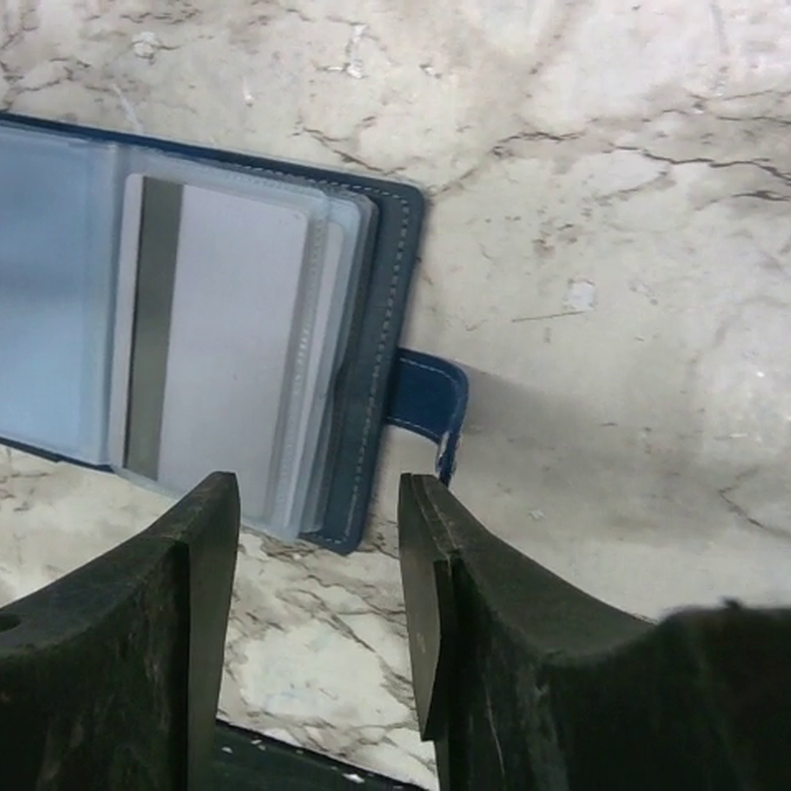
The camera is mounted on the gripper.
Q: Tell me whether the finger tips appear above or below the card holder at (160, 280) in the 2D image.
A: below
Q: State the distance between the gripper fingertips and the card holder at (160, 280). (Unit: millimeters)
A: approx 79 mm
